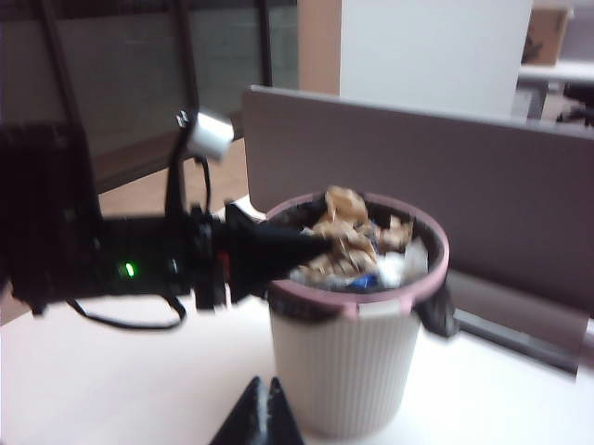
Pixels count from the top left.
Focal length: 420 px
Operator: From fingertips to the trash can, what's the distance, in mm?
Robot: 394
